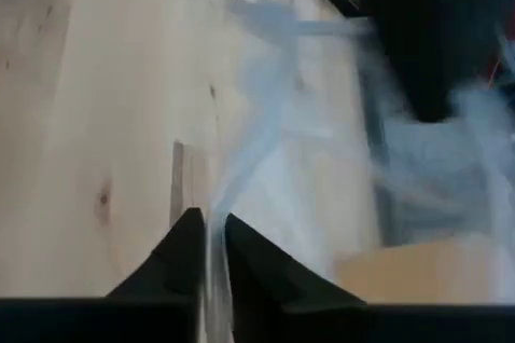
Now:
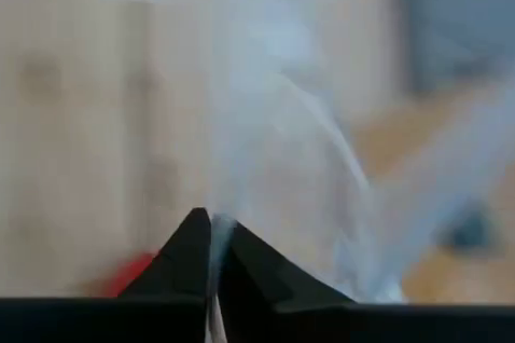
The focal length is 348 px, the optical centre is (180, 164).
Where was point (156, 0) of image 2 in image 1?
[213, 147]
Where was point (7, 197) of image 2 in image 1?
hidden
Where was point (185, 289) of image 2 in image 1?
on the gripper
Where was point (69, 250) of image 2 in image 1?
out of view
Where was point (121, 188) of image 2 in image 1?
hidden
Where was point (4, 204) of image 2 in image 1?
hidden
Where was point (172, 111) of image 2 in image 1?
hidden
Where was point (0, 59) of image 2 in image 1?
[95, 189]
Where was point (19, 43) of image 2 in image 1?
[112, 176]
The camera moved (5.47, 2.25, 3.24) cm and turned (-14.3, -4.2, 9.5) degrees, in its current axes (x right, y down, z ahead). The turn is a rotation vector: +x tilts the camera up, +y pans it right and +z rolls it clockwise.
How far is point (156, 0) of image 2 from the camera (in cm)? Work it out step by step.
In image 1: (213, 147)
Lens distortion: small
Without the rotation = (213, 147) rotated by (14.3, 4.2, -9.5) degrees = (230, 49)
Shift in x = 230 - 156 = 74 px
Pixels from centre = 230 - 180 = 50 px
Depth = (focal length · move right - pixels from centre · move ahead) / shift = (348 · 5.47 - 50 · 3.24) / 74 = (1903.56 - 162) / 74 = 1741.56 / 74 = 23.5 cm
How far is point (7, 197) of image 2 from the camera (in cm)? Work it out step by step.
In image 1: hidden, so can't triangulate
Estimated depth ≈ 16.7 cm
